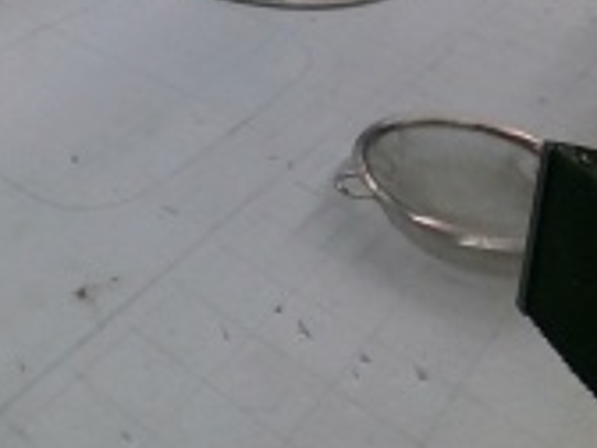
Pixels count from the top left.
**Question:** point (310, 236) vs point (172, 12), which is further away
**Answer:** Point (172, 12), it's more distant.

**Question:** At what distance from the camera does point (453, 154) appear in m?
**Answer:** It's roughly 0.277m from the lens.

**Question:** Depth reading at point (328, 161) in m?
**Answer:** Approximately 0.264m.

